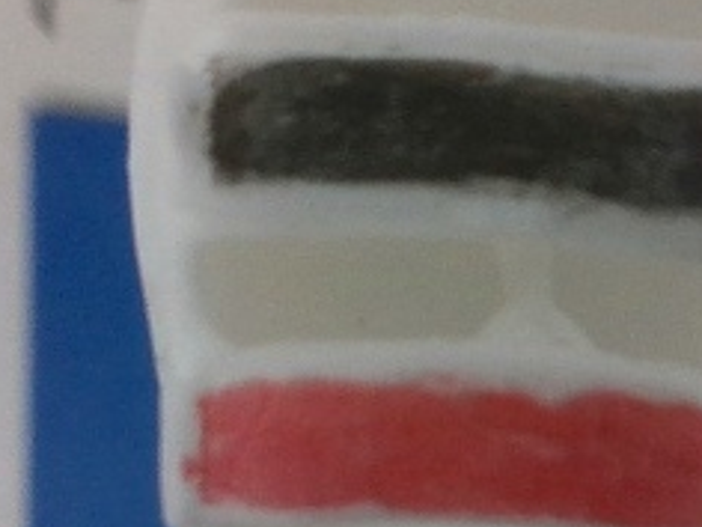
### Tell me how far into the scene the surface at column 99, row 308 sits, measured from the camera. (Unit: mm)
174 mm.

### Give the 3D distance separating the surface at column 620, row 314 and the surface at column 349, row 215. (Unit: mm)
19 mm.

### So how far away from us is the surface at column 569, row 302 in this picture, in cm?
8.9 cm.

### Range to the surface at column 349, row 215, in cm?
8.8 cm.

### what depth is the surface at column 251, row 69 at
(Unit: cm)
8.8 cm.

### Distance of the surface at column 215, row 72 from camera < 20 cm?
Yes.

